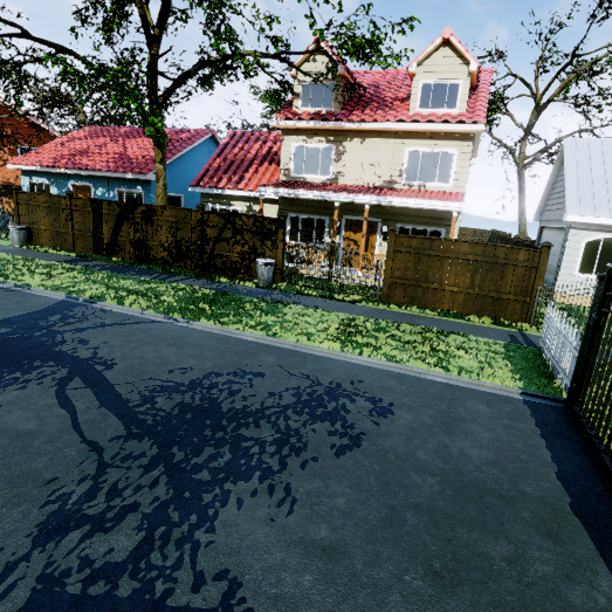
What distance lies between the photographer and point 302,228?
1718cm

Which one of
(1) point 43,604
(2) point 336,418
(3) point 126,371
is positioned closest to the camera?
(1) point 43,604

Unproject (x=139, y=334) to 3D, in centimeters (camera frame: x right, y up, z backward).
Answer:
(-365, -61, -859)

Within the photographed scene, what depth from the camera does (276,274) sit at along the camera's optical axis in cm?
1361

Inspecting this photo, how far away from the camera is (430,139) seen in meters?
14.3

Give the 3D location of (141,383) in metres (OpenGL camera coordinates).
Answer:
(-2.69, -1.26, -6.38)

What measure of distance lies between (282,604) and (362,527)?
1.06 meters

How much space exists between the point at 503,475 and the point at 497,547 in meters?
1.20

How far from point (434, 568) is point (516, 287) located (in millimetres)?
9430

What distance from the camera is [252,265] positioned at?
45.9ft

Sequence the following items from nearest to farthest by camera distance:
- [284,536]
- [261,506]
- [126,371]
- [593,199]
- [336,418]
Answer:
[284,536] → [261,506] → [336,418] → [126,371] → [593,199]

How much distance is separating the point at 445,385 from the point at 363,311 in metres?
4.56

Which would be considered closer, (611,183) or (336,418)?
(336,418)

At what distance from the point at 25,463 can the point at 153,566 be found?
2212 millimetres

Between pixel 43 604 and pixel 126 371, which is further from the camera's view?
pixel 126 371

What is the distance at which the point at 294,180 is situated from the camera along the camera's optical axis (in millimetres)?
16727

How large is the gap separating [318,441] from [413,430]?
1.47 m

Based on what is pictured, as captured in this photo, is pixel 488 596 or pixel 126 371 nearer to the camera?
pixel 488 596

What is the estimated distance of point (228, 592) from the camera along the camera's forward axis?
3.09 metres

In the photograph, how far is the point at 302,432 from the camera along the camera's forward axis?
526 cm

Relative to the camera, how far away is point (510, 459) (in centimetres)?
491

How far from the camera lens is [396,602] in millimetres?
3043

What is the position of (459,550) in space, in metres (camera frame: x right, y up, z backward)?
(1.47, -2.34, -3.52)
